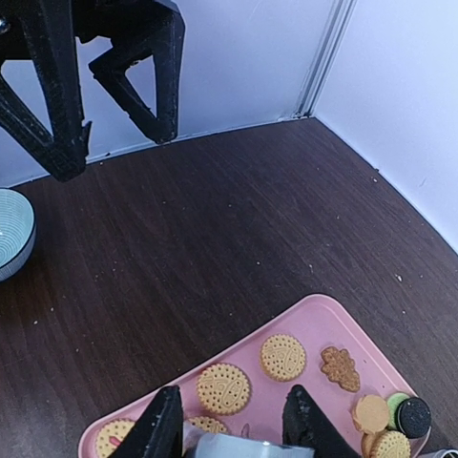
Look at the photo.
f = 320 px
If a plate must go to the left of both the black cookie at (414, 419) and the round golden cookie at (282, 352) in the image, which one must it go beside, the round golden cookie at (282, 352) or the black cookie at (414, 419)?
the round golden cookie

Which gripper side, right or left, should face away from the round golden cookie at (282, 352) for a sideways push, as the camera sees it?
left

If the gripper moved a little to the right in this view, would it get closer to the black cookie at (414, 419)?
yes

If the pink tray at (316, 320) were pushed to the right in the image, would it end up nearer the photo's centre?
no

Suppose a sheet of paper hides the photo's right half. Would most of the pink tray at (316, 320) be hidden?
yes

